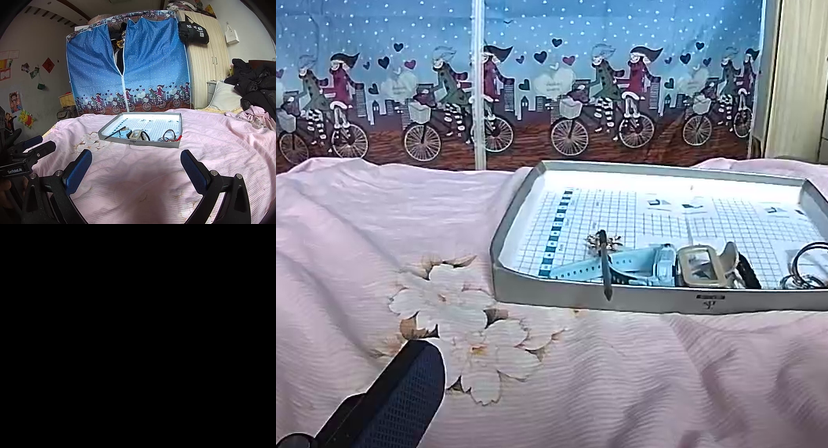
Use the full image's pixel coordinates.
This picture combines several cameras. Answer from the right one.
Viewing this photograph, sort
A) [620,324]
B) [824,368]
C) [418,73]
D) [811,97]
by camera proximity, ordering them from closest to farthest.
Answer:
[824,368] < [620,324] < [418,73] < [811,97]

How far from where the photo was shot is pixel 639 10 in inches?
41.80

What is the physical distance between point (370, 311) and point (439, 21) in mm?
855

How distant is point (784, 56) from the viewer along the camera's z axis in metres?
1.23

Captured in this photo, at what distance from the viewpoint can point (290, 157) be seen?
3.652 ft

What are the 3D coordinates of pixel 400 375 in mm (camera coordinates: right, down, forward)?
(-33, 32, 96)

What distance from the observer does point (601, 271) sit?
431mm

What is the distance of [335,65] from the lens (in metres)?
1.04

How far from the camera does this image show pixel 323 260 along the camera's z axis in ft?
1.37

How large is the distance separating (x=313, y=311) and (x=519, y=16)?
0.90m

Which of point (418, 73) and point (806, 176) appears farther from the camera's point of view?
point (418, 73)

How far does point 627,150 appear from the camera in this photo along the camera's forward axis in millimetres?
1220

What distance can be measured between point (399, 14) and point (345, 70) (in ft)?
0.60

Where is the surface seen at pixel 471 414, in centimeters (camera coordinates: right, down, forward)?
(-5.5, 11.9, 28.7)

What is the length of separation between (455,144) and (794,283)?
0.92 m

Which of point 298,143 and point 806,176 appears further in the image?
point 298,143

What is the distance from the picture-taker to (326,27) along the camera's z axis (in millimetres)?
998

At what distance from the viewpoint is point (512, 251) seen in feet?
1.53

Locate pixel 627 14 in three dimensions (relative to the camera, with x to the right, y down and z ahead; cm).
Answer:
(16.5, -49.9, 106.2)

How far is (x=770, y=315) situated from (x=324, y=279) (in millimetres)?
385

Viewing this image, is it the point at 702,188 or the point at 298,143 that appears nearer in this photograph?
the point at 702,188

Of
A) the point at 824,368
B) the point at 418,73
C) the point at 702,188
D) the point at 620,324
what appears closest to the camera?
the point at 824,368

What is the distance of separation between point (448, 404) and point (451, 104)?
927mm
